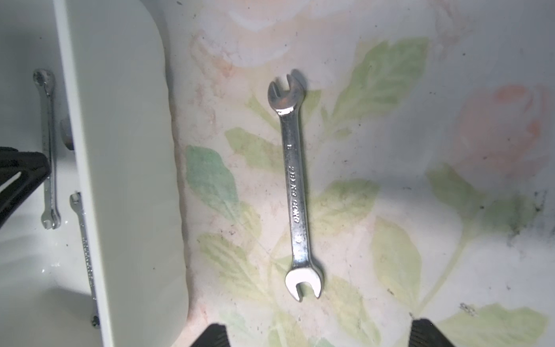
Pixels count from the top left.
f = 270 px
Camera-to-spot at [534, 255] range? -> 116 millimeters.
Say how much deeper the spot at [158, 345] sits than the spot at [411, 219]. -> 22 millimeters.
Say how far the spot at [277, 170] is from the spot at [534, 255]. -> 139 millimeters.
Quick one: depth of the spot at [277, 170]? -> 161 millimeters.
ok so the spot at [345, 27] and the spot at [51, 287], which one is further away from the camera in this shot -> The spot at [51, 287].
